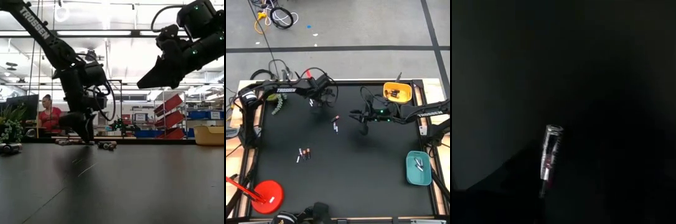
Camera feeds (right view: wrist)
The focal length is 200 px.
Question: What is the separation between the fingertips and the silvery battery at x=551, y=149? Report lengths in meters. A rough figure will do.
Answer: 0.01 metres

